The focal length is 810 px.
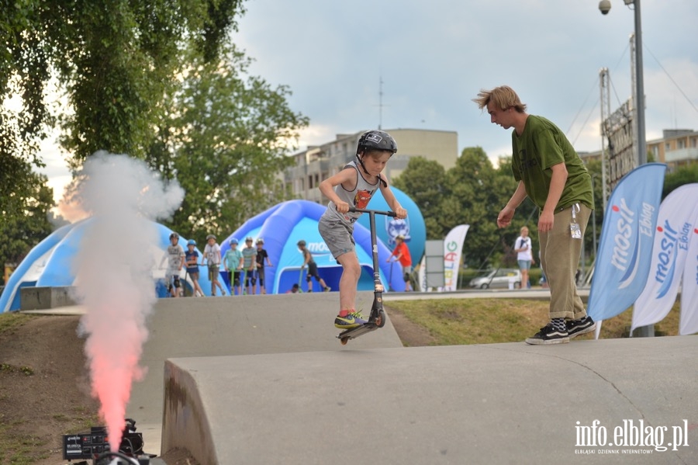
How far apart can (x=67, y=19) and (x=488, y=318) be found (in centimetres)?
968

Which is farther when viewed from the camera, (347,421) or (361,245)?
(361,245)

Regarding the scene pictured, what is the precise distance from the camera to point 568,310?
22.6 ft

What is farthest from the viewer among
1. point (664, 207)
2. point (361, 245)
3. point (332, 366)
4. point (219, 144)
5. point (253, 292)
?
point (219, 144)

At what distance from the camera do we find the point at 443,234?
70.9 metres

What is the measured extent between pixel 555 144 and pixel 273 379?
3168 mm

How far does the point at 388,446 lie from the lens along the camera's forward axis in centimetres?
446

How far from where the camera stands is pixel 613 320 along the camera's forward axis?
1781 centimetres

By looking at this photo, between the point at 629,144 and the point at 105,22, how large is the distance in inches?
1021

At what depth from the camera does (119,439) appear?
18.7ft

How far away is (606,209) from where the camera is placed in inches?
520

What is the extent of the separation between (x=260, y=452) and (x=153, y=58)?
10135mm

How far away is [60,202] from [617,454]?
802 cm

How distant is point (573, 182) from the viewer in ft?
22.7

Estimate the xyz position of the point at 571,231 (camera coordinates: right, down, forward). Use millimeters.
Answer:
(1853, -6, 6773)

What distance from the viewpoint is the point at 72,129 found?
12.5 metres

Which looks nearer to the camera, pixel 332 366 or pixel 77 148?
pixel 332 366

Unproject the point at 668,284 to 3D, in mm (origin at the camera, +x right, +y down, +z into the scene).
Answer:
(5476, 892, 13938)

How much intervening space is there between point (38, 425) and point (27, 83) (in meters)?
5.36

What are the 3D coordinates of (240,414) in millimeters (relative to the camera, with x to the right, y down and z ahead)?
(-616, 1037, 4621)

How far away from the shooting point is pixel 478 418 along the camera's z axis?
470 cm

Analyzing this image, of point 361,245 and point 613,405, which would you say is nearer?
point 613,405

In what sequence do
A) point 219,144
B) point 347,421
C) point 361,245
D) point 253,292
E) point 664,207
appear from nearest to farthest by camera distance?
point 347,421 → point 664,207 → point 253,292 → point 361,245 → point 219,144
